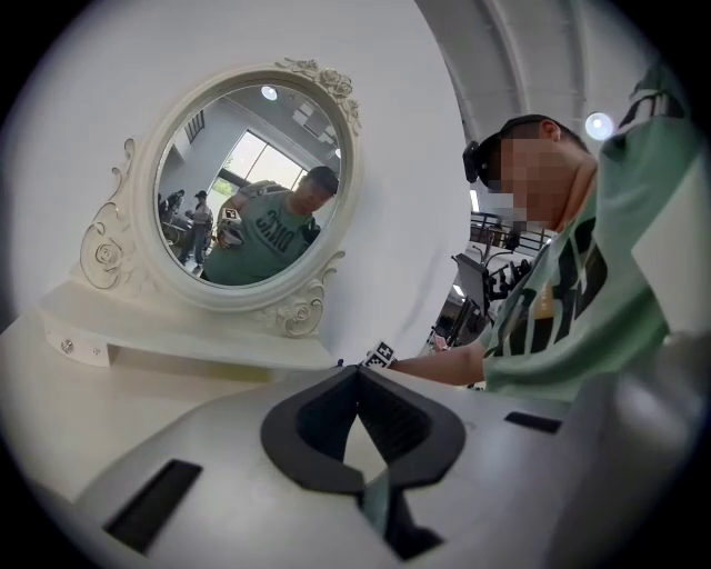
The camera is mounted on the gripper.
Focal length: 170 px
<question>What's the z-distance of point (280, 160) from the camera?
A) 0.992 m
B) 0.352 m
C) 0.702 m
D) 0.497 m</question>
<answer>B</answer>
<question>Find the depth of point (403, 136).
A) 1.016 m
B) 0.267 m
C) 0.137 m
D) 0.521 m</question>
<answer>D</answer>
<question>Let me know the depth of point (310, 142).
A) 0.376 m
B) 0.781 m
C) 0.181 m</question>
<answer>A</answer>
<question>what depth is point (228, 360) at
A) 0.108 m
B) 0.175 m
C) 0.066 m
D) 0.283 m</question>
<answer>D</answer>
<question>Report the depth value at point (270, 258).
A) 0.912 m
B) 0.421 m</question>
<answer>B</answer>
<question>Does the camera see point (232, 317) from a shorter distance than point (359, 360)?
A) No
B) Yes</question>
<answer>B</answer>
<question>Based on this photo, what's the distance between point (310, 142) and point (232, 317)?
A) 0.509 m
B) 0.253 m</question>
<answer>A</answer>
